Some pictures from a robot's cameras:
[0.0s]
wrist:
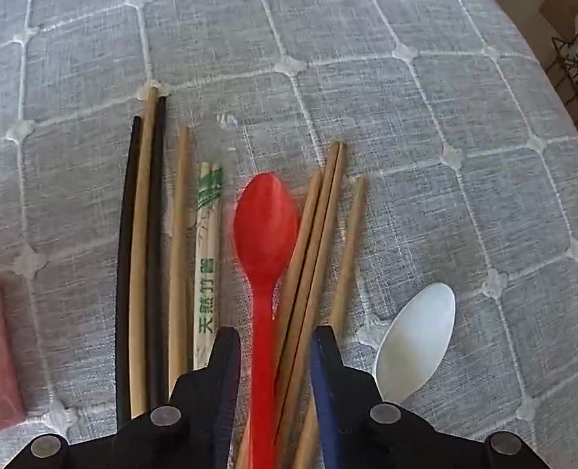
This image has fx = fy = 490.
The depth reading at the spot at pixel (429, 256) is 0.187 meters.
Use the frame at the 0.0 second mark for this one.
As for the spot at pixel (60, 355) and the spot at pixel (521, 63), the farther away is the spot at pixel (521, 63).
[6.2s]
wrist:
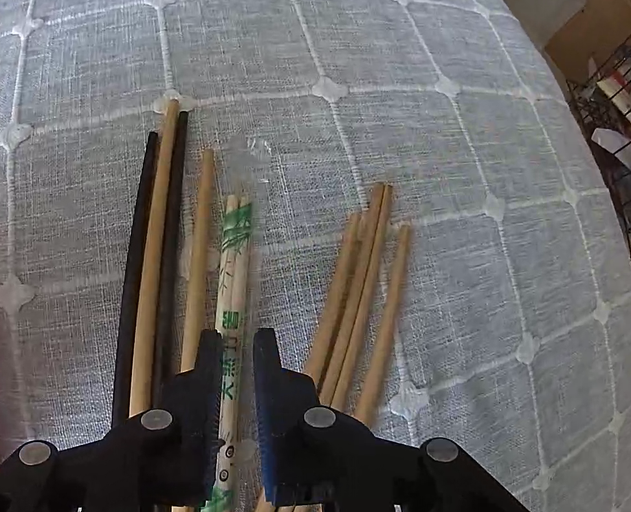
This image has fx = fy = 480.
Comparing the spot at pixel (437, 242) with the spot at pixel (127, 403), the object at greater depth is the spot at pixel (437, 242).
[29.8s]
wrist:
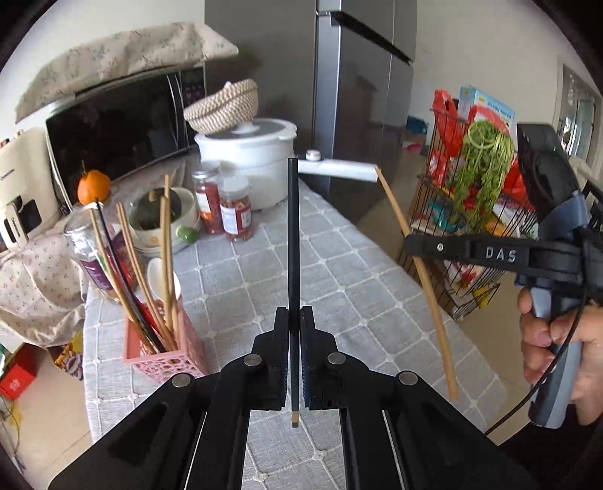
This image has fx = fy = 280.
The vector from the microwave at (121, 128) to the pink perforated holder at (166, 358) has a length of 0.547 meters.
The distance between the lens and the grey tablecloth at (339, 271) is 0.411 meters.
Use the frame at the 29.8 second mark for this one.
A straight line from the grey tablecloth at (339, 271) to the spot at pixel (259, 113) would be 0.590 meters long.
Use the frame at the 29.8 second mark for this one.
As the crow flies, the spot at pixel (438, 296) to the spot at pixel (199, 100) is 0.863 meters.
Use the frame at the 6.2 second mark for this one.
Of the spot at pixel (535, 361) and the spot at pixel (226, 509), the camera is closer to the spot at pixel (226, 509).
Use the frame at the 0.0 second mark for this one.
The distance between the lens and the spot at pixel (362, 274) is 0.180 meters.
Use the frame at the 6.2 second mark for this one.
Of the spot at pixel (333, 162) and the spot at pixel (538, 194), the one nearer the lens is the spot at pixel (333, 162).
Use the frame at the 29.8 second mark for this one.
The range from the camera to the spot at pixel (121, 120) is 0.373 meters.
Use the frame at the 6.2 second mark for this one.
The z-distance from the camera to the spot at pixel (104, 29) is 0.153 meters.
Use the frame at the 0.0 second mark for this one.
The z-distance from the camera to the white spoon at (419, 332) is 0.163 meters.
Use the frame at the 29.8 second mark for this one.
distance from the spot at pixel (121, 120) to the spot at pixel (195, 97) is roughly 0.218 meters
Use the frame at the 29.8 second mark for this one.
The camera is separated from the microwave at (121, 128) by 0.387 meters.
